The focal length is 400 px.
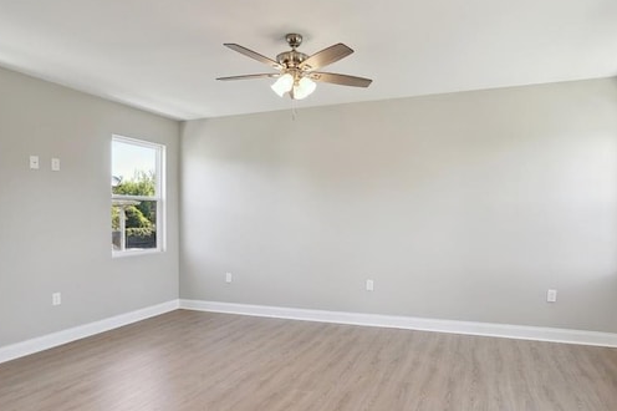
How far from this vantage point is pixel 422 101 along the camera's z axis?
434 cm

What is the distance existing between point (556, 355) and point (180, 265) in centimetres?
456

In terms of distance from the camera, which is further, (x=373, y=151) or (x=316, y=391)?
(x=373, y=151)

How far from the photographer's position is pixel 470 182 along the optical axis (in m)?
4.12

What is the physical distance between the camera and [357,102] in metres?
4.64

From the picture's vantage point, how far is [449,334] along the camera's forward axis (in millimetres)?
4111

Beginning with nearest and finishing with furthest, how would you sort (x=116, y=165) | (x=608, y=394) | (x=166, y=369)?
(x=608, y=394) < (x=166, y=369) < (x=116, y=165)

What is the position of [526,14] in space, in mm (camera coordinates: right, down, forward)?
(1397, -1220, 2459)

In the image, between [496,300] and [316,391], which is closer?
[316,391]

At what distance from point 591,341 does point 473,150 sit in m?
2.20

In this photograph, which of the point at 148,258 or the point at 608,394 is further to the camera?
the point at 148,258

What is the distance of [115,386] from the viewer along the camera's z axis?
121 inches

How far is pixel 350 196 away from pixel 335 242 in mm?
578

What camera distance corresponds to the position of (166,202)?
5432 mm

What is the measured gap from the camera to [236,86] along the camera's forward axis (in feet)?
13.5

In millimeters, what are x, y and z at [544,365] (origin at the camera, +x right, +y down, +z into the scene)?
(1990, 1350, 3216)

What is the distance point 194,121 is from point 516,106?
4.02 metres

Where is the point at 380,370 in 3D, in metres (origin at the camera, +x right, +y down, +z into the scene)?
(0.59, 1.35, 3.24)

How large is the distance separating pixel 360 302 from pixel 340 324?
347mm

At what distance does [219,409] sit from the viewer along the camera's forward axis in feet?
8.76

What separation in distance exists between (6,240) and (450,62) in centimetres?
415

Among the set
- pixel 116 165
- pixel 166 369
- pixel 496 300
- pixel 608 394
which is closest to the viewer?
pixel 608 394

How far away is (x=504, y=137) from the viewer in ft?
13.1
